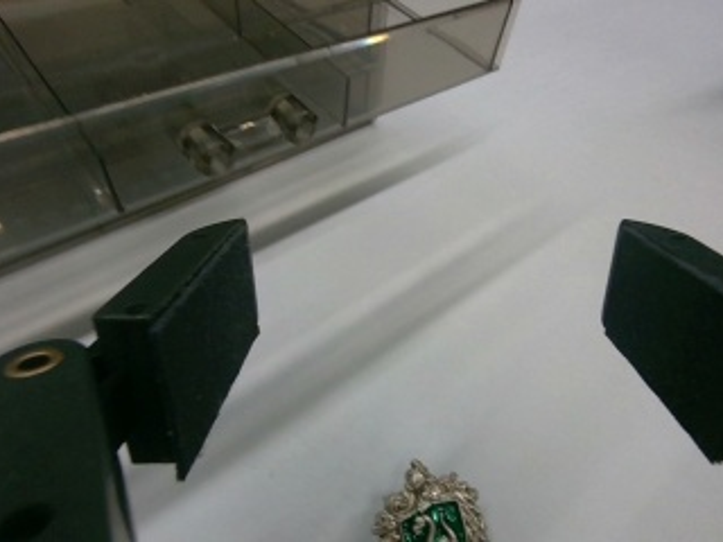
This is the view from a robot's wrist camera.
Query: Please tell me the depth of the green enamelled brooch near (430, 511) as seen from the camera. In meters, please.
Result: 0.142 meters
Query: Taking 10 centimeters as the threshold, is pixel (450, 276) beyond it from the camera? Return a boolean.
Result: True
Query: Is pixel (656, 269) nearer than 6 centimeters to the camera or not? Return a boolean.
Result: False
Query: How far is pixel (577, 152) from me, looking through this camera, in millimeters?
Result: 283 millimeters
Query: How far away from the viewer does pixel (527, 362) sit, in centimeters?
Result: 18.8 centimeters
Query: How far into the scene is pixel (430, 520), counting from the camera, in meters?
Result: 0.141 meters
